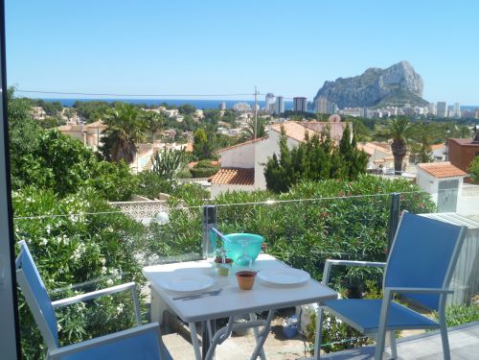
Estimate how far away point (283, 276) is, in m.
2.023
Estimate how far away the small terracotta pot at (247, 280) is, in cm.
189.7
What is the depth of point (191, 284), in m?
1.947
